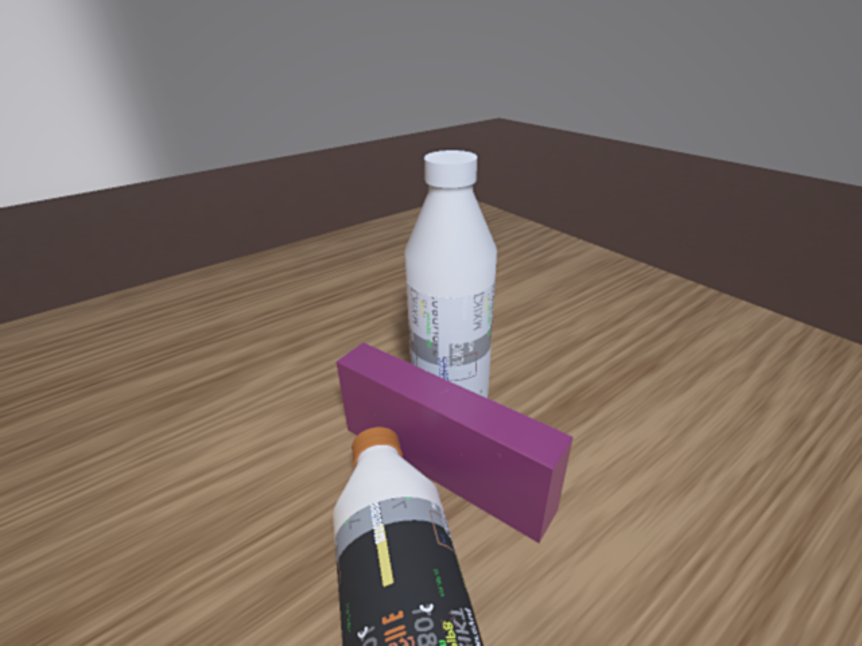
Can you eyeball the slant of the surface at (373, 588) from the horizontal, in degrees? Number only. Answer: 26
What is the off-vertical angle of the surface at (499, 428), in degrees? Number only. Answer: 90
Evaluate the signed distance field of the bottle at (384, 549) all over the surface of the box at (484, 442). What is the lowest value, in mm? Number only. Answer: 5
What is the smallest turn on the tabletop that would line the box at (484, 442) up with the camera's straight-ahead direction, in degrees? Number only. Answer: 53
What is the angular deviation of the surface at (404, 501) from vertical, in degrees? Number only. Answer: 74
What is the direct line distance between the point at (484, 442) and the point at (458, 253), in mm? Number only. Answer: 109
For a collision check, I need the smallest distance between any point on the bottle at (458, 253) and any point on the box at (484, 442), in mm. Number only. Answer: 14
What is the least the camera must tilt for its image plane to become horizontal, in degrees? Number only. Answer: 56
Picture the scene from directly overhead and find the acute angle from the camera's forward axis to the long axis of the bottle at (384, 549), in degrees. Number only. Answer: 13
